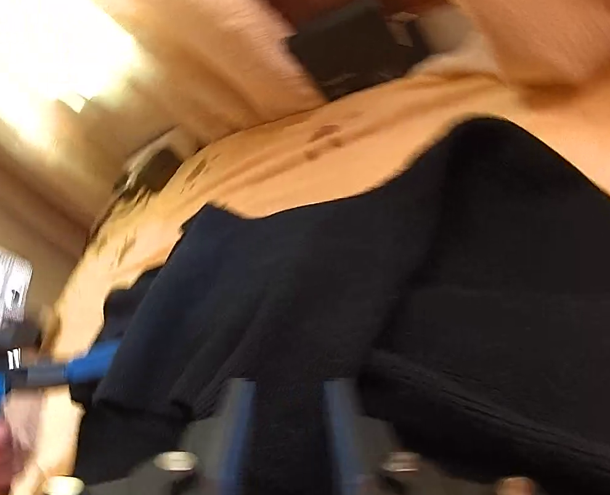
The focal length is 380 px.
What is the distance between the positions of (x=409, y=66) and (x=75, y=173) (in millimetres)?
691

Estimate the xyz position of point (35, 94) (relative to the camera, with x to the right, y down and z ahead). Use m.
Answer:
(-0.538, -0.332, 0.588)

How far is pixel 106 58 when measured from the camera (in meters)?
0.435

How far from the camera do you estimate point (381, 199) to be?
183 mm

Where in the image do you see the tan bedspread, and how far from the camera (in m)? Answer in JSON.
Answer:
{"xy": [347, 146], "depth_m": 0.293}

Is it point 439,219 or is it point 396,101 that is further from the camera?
point 396,101

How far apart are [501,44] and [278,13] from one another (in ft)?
0.688

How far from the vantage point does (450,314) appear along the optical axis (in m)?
0.133

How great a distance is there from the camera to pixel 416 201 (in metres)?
0.168

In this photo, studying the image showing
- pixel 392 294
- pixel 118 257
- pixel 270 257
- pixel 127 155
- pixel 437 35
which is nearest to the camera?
pixel 392 294

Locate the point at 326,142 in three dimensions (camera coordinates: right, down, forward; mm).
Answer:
(19, -88, 310)

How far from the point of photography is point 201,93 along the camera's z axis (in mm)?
401

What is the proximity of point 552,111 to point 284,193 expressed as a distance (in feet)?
0.689

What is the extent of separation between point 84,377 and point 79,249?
99.6 cm

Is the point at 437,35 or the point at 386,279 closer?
the point at 386,279

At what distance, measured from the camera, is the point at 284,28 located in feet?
1.035

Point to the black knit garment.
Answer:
[501,300]

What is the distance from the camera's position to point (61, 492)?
0.057 m

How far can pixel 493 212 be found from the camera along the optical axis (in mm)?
150
